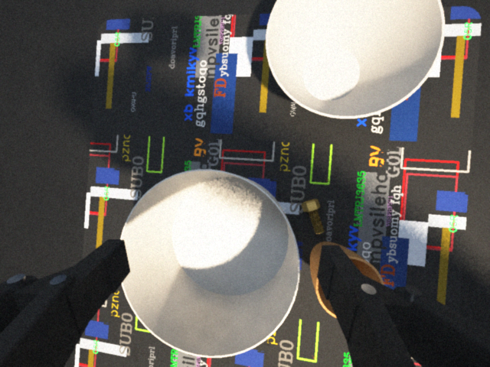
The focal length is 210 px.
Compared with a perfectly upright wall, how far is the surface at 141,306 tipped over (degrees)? 0
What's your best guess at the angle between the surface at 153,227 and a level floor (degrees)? 89
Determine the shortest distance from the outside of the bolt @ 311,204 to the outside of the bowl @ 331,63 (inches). 3.3
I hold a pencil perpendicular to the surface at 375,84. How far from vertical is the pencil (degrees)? 56
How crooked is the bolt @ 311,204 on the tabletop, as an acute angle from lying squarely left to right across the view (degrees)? 72
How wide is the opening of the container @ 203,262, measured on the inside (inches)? 5.4
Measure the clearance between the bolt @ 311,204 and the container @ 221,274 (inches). 0.8
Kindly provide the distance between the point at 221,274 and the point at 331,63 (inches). 10.2
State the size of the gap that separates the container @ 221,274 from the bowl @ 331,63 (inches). 2.9
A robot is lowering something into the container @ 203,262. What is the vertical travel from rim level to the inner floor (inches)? 3.3
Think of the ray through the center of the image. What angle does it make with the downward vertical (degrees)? 8
